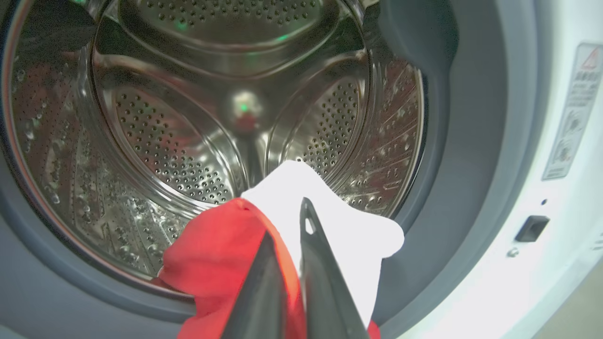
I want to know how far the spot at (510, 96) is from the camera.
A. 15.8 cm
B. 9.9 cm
B
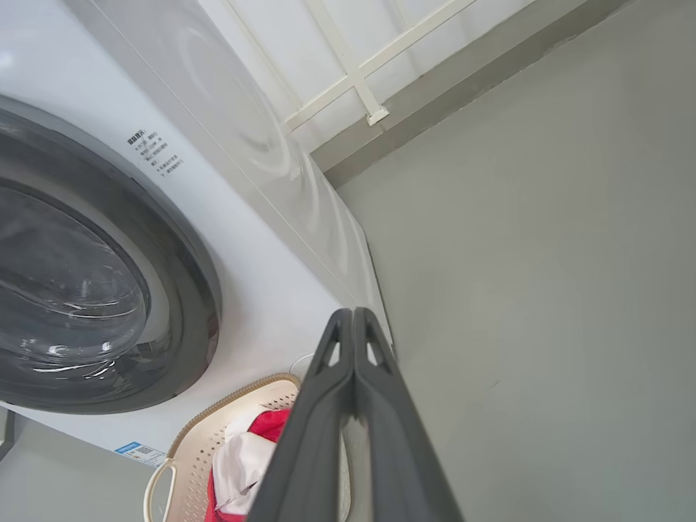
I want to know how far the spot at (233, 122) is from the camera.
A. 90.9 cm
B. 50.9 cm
B
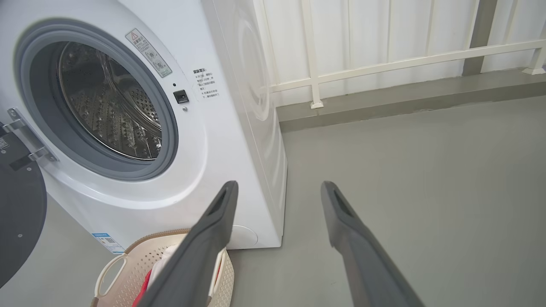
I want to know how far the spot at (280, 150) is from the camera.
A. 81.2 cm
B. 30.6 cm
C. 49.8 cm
A
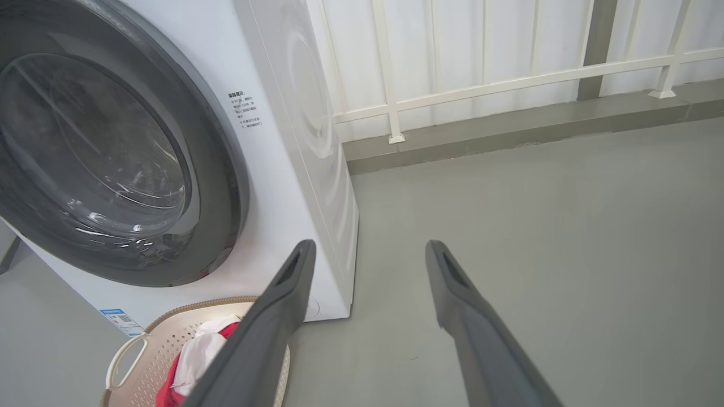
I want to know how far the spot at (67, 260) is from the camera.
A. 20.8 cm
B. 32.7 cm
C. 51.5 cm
C
